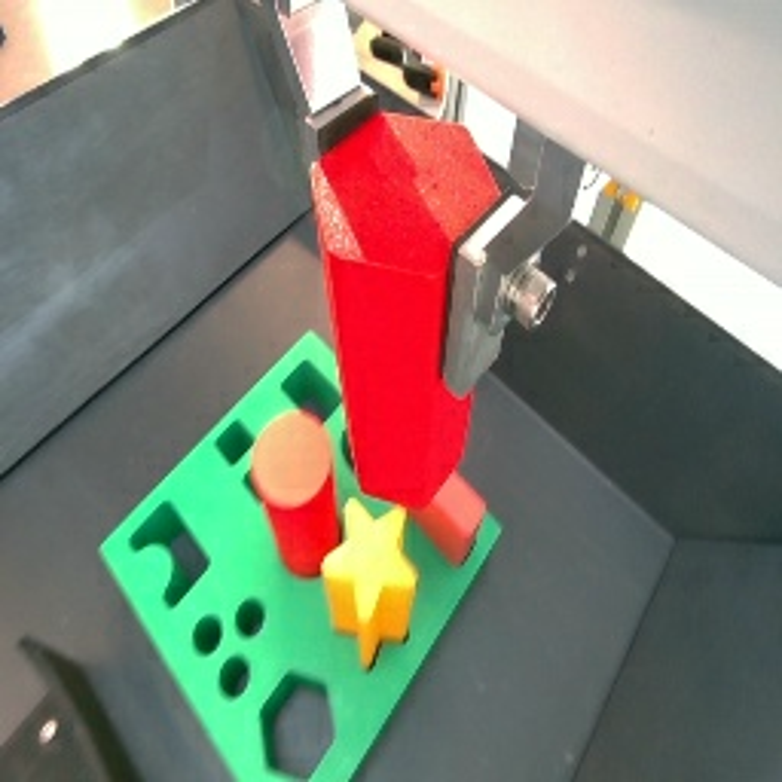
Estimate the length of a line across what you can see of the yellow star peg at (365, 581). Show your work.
Physical span ≈ 5.4 cm
Opposite edges: (328, 589), (415, 572)
Span in pixels = √((415 - 328)² + (589 - 572)²) = 89 px
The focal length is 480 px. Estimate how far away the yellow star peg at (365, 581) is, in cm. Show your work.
Distance = focal length · physical span / span in pixels = 480 · 5.4 / 89 = 29.1 cm
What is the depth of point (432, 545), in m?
0.381
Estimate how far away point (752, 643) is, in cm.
34.1
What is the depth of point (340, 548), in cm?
27.7
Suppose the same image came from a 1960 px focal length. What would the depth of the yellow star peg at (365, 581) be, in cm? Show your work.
Distance = focal length · physical span / span in pixels = 1960 · 5.4 / 89 = 118.9 cm
